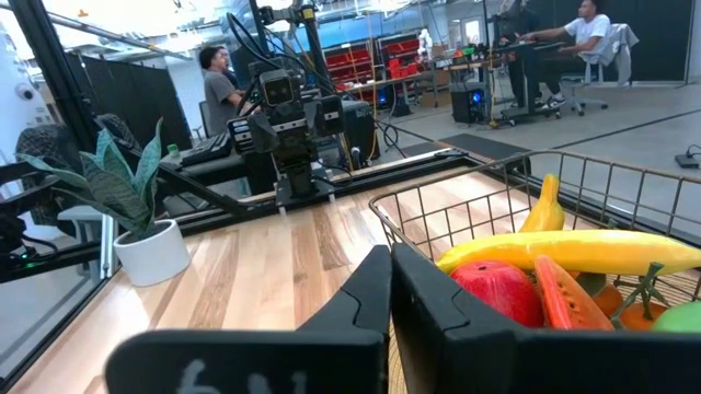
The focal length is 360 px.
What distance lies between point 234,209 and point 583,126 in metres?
4.586

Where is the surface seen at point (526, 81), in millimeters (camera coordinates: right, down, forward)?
(2328, -1563, 4658)

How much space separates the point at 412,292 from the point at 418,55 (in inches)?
214.07

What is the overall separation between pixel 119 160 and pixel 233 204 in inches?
10.82

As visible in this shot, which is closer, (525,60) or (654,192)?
(654,192)

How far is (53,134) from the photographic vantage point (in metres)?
1.554

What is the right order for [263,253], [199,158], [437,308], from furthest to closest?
[199,158]
[263,253]
[437,308]

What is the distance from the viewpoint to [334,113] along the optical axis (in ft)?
1.986

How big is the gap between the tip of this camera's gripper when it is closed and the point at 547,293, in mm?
189

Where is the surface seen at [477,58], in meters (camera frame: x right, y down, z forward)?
(1.742, -1.946, 4.860)

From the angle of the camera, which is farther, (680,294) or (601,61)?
(601,61)

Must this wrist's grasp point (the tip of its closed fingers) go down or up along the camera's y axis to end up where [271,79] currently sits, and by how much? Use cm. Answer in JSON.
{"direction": "up", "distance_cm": 21.3}

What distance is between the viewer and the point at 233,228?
2.476 ft

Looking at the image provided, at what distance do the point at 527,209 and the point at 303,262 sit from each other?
0.333m

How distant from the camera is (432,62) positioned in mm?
5001

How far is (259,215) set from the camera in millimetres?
802

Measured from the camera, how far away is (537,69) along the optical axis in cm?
464.8

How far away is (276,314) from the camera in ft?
1.366

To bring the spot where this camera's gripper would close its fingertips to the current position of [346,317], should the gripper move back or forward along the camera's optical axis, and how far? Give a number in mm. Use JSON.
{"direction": "back", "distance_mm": 46}

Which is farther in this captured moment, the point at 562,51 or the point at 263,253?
the point at 562,51

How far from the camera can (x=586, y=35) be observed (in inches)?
174.43

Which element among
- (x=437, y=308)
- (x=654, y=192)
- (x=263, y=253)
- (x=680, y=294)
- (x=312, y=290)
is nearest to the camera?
(x=437, y=308)

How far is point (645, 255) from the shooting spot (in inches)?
10.01

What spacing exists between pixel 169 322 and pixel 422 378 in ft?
1.621

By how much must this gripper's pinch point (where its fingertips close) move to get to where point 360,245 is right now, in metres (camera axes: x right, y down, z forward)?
(0.004, 0.051, 0.418)

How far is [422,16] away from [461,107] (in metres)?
1.405

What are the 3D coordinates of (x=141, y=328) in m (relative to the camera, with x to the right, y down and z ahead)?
(-0.284, 0.177, 0.474)
